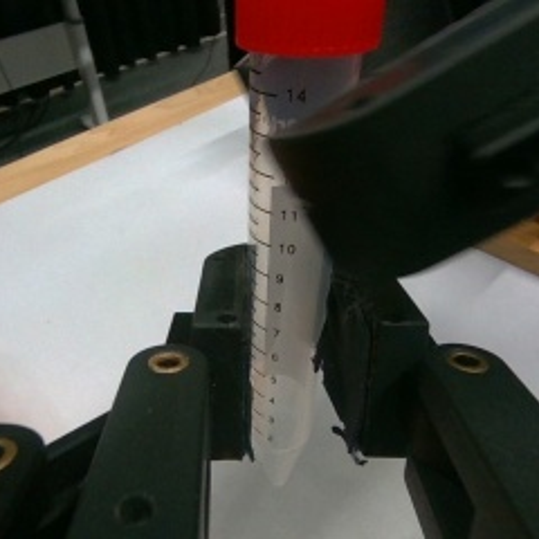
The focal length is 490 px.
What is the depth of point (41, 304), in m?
0.284
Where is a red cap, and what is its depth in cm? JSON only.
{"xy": [297, 28], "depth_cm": 6.2}
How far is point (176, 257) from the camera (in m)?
0.307
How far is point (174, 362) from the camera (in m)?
0.069
